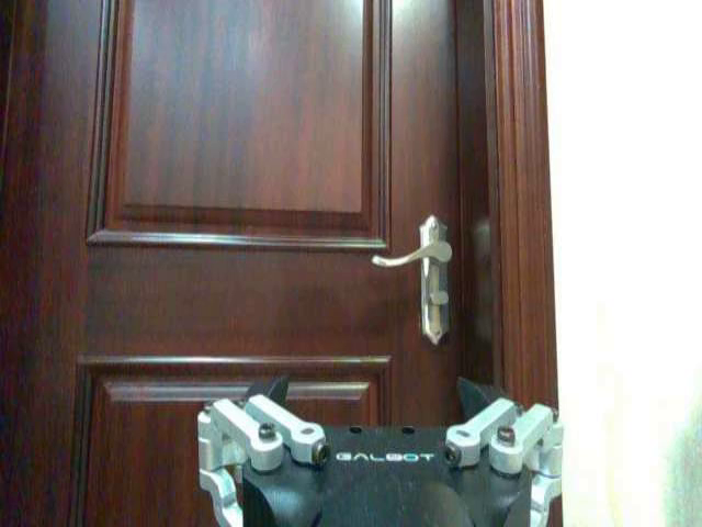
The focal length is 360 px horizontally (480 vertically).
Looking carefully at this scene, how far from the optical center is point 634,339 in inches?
18.82

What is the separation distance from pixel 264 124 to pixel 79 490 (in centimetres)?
45.3

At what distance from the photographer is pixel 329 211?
1.779ft

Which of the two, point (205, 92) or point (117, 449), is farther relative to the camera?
point (205, 92)

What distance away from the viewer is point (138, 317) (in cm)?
49.5

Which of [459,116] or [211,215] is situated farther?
[459,116]

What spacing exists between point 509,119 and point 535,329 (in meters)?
0.210

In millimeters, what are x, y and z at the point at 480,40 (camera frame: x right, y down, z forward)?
(183, -251, 519)

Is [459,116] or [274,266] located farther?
[459,116]

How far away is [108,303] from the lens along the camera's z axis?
49.2 centimetres

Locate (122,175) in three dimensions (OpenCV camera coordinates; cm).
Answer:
(-33.2, -10.0, 50.6)

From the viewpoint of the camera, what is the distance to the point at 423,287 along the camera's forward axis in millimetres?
546

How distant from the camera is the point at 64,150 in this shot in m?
0.499

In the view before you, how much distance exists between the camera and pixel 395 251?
55.2cm

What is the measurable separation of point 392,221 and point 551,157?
0.750 feet

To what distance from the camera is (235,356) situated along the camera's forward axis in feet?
1.668

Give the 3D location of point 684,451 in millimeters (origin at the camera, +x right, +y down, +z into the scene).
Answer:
(438, 182, 474)

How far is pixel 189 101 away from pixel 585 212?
57.6 cm

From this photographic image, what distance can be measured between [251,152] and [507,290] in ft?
1.277

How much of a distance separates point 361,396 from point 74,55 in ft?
1.824

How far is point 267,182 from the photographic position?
20.99 inches
